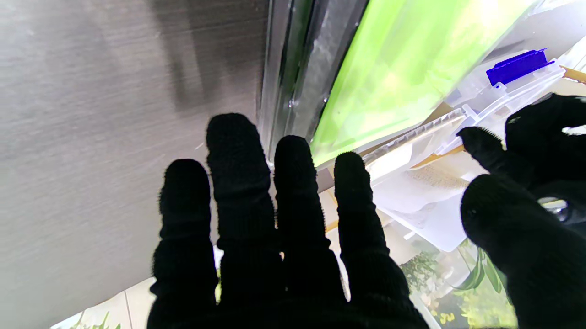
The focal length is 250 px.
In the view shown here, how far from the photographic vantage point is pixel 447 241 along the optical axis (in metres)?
0.430

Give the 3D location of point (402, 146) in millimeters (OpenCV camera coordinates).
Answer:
(106, -15, 255)

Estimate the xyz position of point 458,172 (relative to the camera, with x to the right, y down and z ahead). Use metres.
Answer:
(0.342, 0.023, 0.536)

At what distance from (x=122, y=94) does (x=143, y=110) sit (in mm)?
14

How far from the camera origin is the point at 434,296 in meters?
0.380

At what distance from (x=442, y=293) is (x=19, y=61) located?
49.7 centimetres

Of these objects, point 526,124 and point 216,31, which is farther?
point 526,124

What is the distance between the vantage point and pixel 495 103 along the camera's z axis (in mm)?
313

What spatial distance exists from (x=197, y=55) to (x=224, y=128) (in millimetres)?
56

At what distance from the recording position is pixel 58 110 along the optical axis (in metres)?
0.105

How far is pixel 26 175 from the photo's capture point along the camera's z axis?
0.123 m

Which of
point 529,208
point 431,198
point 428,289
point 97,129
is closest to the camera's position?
point 529,208

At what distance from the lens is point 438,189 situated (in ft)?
1.645

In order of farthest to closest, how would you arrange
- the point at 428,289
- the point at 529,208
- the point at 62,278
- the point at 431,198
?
the point at 431,198 → the point at 428,289 → the point at 62,278 → the point at 529,208

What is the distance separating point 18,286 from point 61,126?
19.8 centimetres

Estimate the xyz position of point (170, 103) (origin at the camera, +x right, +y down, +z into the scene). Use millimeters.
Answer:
(-69, -31, 134)

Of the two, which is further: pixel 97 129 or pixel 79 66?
pixel 97 129

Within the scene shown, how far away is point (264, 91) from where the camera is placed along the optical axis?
0.160 meters

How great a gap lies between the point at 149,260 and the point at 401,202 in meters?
0.424

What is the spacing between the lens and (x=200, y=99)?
14.2cm

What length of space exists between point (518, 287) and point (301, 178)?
0.076 metres

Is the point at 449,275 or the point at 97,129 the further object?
the point at 449,275

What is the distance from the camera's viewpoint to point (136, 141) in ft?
0.469
